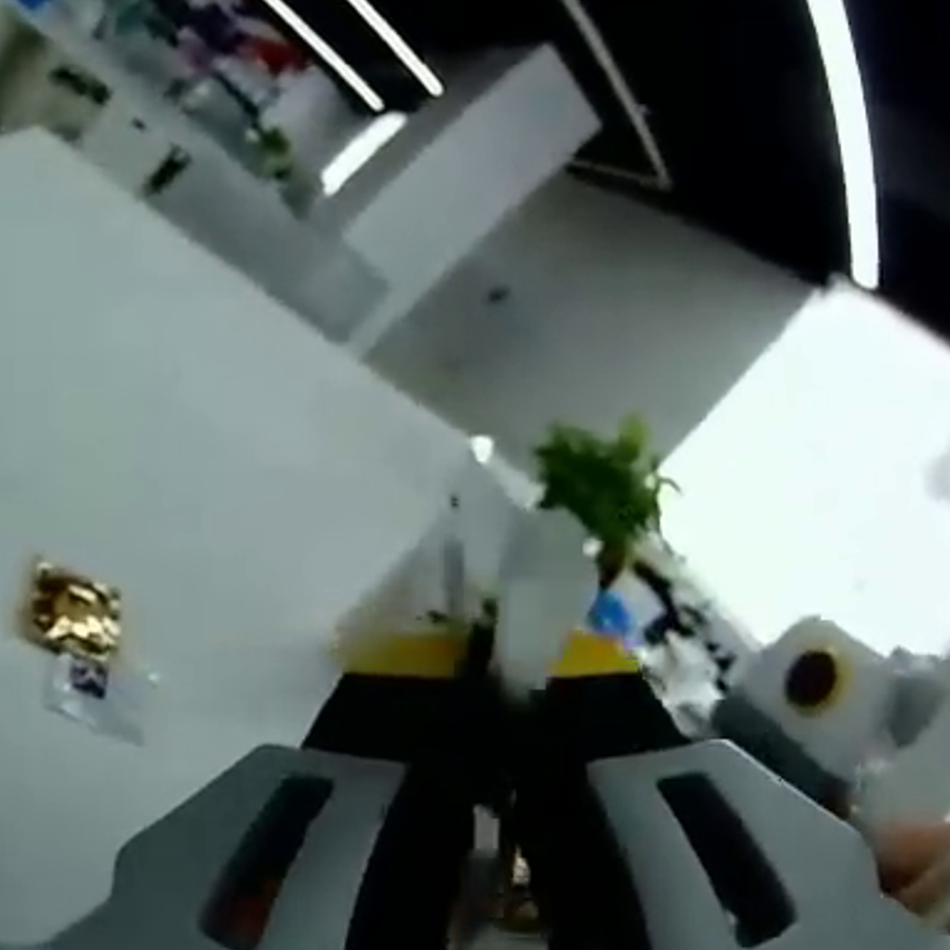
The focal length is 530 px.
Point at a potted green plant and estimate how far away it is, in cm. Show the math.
Pixel: (608, 482)
Edge pixels: (561, 425), (644, 531)
Size in pixels = √((644 − 561)² + (531 − 425)²) = 135 px
Physical size ≈ 31.2 cm
Depth = focal length × physical size / size in pixels = 530 × 31.2 / 135 = 122.5 cm
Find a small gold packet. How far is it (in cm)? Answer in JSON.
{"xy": [73, 611], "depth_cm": 22.8}
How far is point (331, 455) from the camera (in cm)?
74.8
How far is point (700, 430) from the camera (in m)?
2.47
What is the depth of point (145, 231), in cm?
78.8
